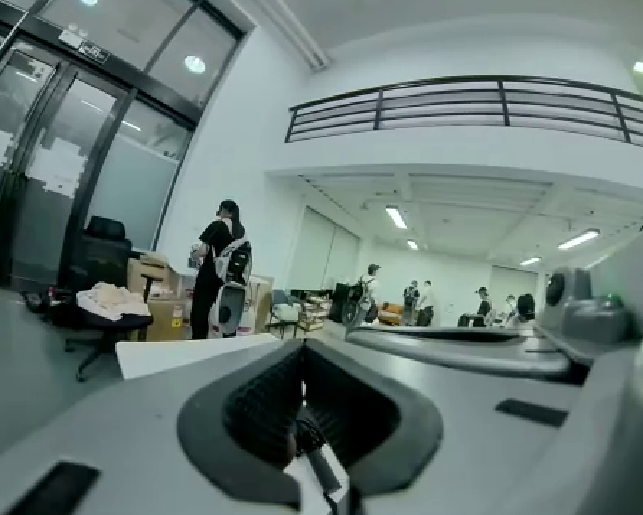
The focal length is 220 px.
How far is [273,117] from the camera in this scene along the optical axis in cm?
303.9

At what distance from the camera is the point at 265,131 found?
3007mm

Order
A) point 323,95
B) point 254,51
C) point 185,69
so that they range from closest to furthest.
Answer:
point 185,69, point 254,51, point 323,95

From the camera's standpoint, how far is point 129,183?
186.5 centimetres

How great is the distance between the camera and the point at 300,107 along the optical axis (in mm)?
3179

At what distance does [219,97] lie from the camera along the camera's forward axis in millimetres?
2233

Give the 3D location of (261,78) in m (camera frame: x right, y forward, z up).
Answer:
(-0.896, 2.654, 2.784)

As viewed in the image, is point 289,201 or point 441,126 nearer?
point 441,126

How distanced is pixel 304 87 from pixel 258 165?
1956 mm

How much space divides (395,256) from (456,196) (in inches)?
141.96

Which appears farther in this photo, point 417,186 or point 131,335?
point 417,186

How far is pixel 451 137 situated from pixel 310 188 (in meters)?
2.822

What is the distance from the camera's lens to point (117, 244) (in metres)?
1.427

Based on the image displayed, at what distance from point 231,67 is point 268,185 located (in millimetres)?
1902

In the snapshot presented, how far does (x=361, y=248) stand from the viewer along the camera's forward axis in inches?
270.69

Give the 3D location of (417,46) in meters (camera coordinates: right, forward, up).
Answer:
(1.517, 2.261, 3.066)

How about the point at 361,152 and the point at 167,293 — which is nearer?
the point at 167,293

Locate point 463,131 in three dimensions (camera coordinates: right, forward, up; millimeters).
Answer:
(1454, 1781, 1214)

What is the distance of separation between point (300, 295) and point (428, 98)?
14.393 ft

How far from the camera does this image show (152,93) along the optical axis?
1.683 meters

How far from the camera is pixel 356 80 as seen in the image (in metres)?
2.789

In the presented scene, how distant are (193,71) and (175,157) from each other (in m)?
1.297

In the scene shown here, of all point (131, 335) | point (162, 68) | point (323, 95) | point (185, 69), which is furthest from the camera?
point (323, 95)
